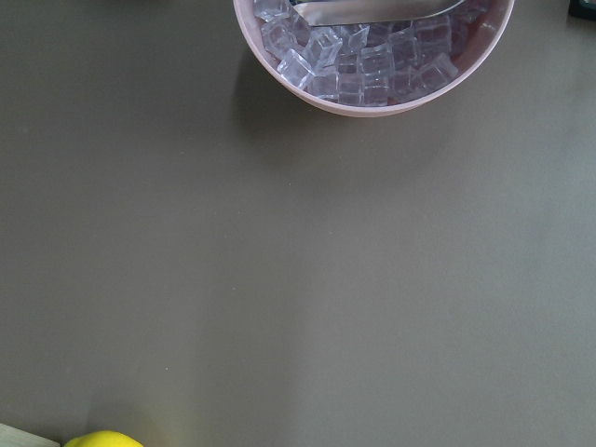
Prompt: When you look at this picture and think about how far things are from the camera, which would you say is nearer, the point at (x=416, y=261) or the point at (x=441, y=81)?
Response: point at (x=441, y=81)

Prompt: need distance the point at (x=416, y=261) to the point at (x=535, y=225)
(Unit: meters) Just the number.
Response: 0.108

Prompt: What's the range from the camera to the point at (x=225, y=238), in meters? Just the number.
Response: 0.400

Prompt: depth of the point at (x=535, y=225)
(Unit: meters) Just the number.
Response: 0.380

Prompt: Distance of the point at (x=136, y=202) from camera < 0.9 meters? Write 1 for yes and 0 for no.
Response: 1

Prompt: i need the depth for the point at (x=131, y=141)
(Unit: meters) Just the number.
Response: 0.413

